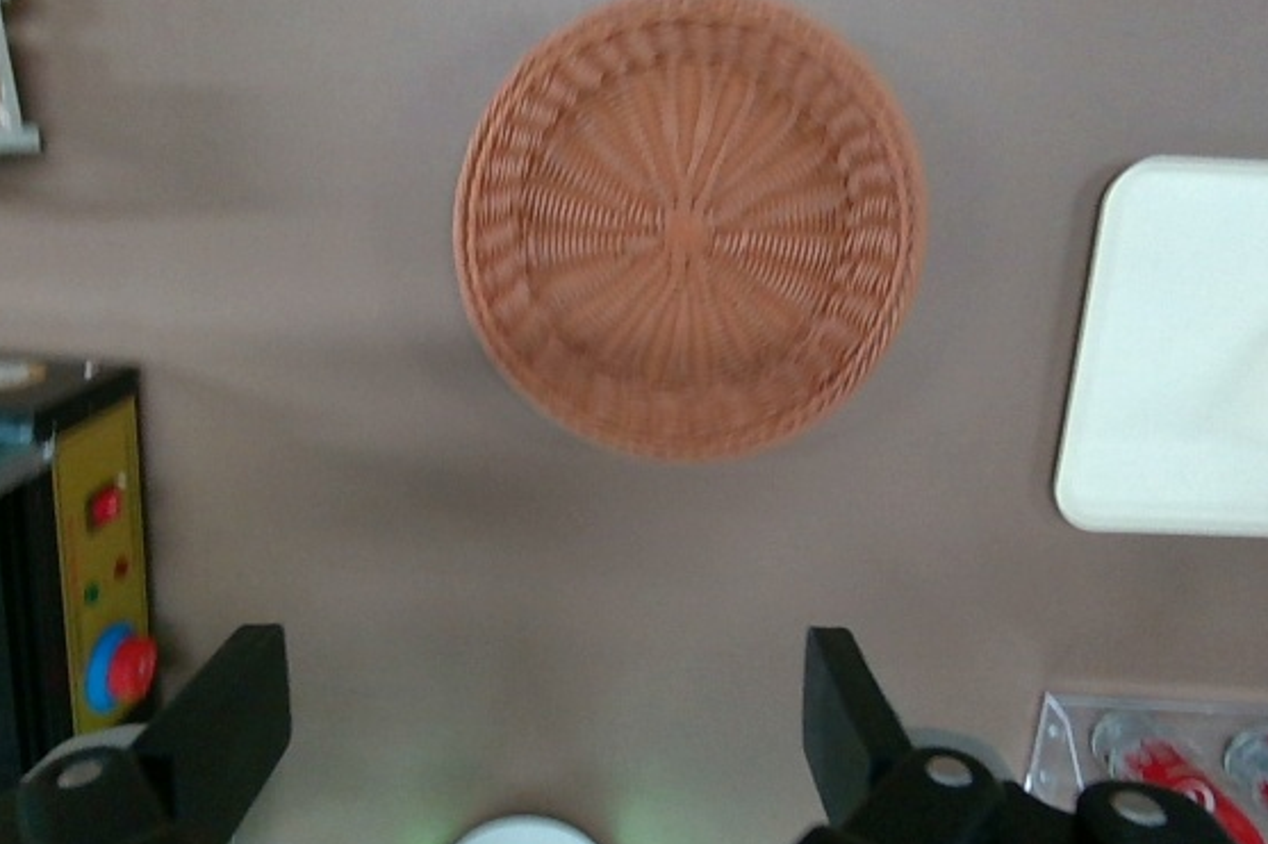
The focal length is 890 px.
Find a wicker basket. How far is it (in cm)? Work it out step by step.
Position in the image: (690, 199)
Opposite edges: (456, 224), (923, 224)
Span in the image = 923 − 456 = 467 px
Actual span ≈ 28.9 cm
Distance from the camera = focal length × actual span ÷ span in the image = 890 × 28.9 ÷ 467 = 55.1 cm
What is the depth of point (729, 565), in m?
0.66
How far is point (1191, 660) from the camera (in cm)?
67.8
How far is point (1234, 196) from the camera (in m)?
0.59
